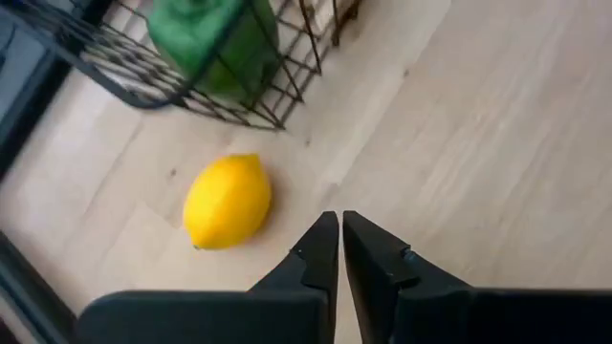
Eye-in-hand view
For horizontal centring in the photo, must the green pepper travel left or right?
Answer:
Right
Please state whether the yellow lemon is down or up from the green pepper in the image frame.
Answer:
Down
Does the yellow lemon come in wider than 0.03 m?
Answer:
Yes
